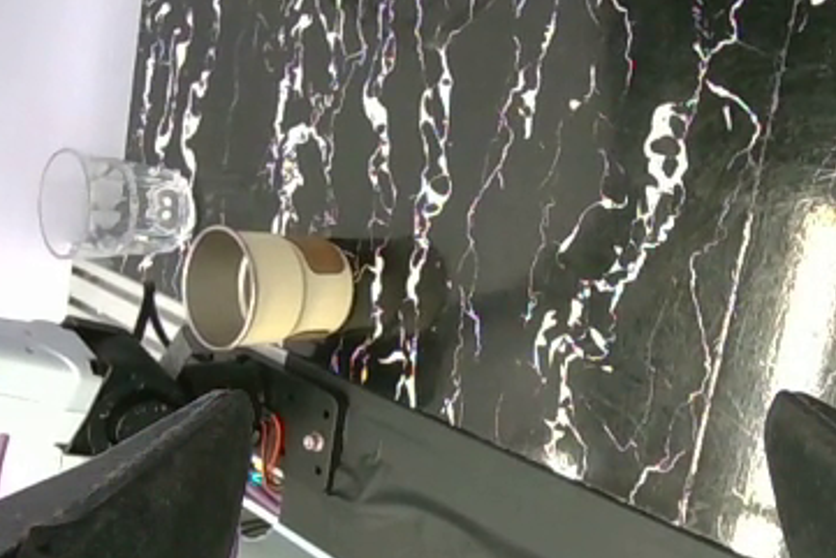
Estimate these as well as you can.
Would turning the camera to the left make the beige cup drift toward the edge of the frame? No.
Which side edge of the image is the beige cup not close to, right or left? Right.
